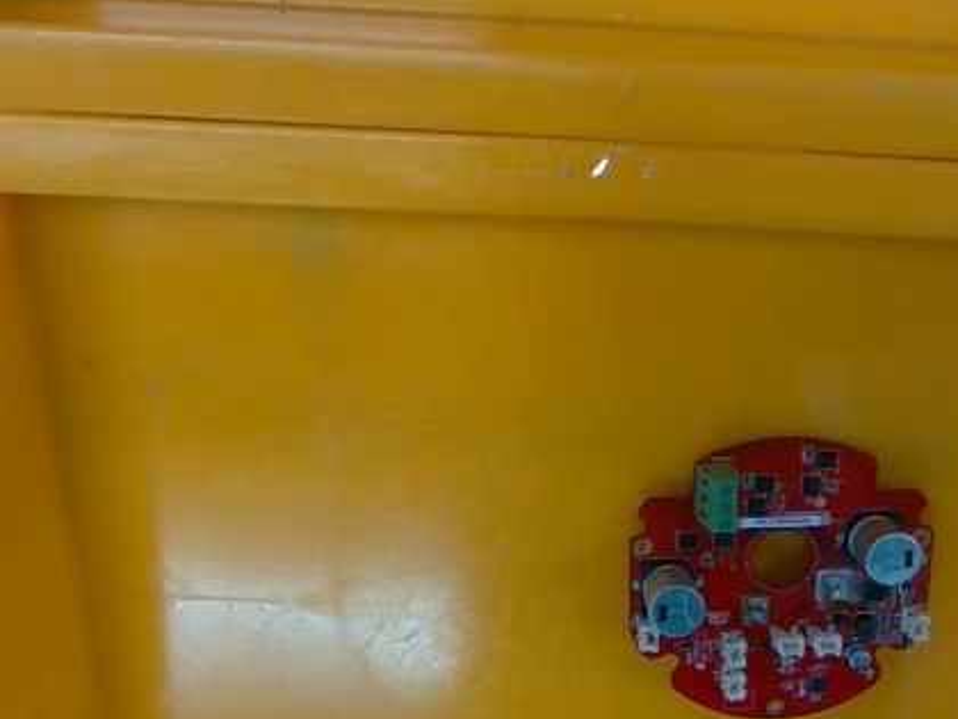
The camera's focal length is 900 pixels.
Compute the depth of the round red circuit board in camera coordinates. Report lengths in cm.
The camera is 27.2 cm from the round red circuit board.
Would you mind estimating how wide the round red circuit board is (cm)?
roughly 9.0 cm
I'm about to grab the capacitor at <879, 546>. How wide is it (cm)?
My estimate is 2.1 cm.
For this image, determine the depth of the green terminal block. Report lengths in cm.
Somewhere near 25.3 cm.
